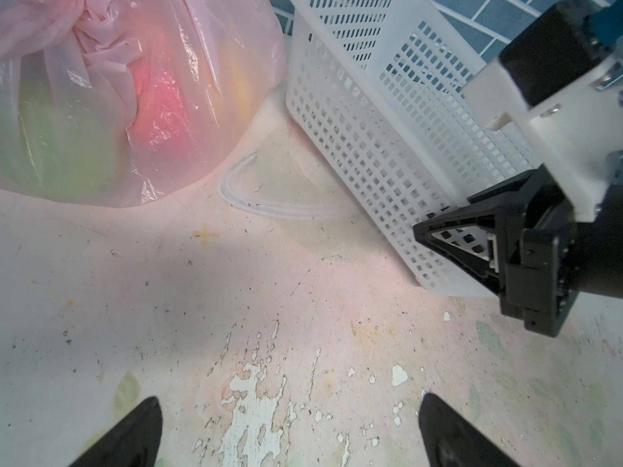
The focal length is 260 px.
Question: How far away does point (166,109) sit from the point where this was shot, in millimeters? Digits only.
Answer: 204

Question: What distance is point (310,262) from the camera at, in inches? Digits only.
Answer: 11.1

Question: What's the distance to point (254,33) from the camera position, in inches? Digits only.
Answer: 9.6

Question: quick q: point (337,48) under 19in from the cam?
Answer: Yes

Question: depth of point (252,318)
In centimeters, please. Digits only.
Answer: 23.7

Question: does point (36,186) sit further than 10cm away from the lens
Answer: Yes

